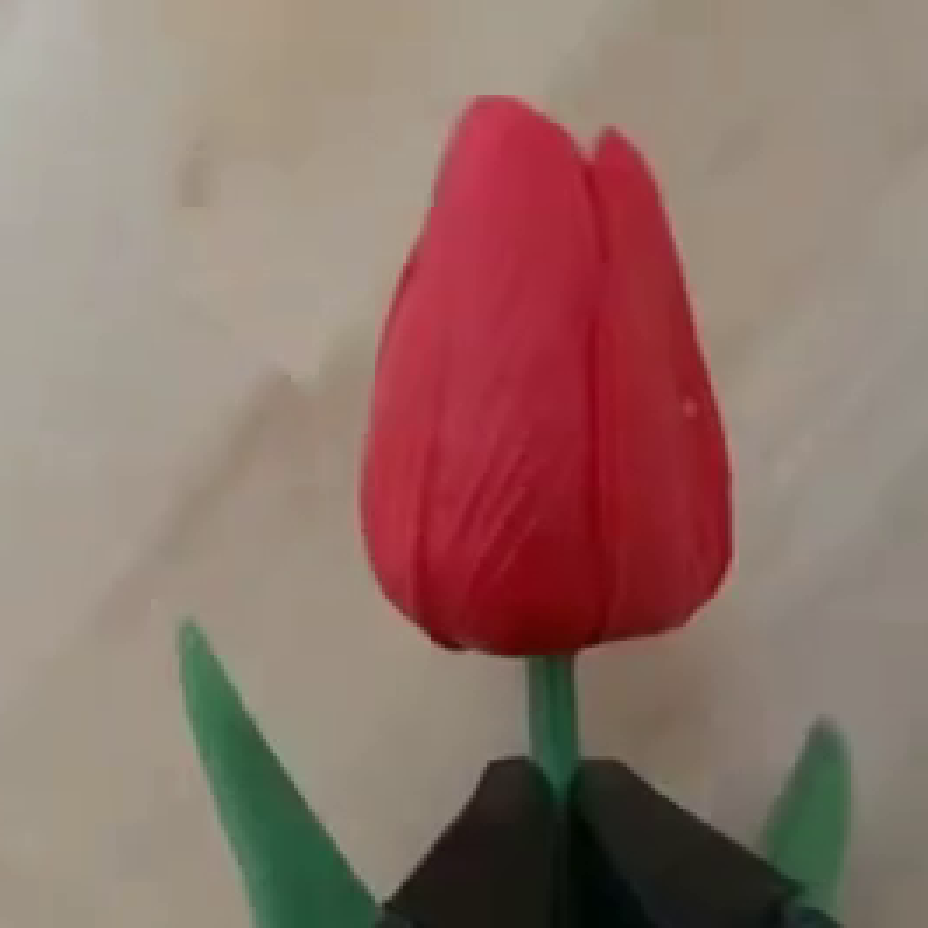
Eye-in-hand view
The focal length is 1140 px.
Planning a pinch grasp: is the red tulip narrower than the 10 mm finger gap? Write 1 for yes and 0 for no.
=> 0
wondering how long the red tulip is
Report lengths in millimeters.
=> 46
